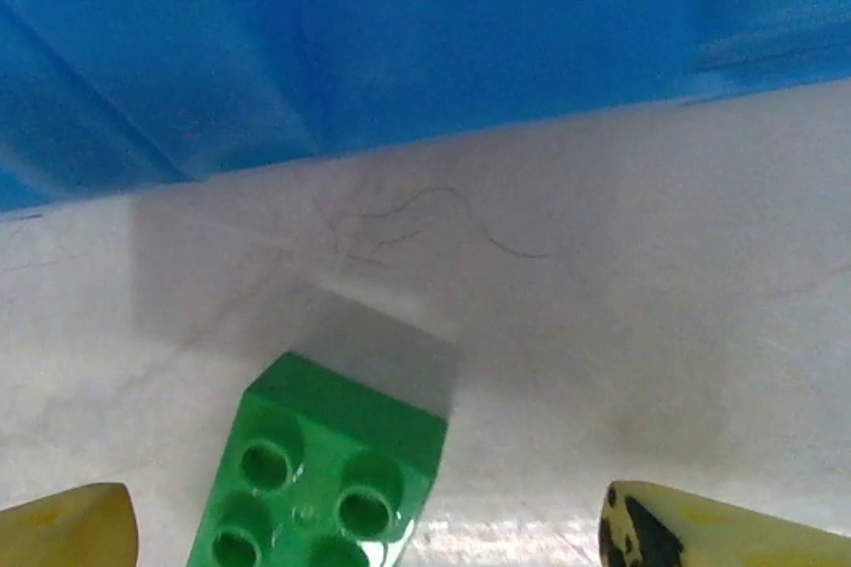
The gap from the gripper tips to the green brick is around 0.01 meters.
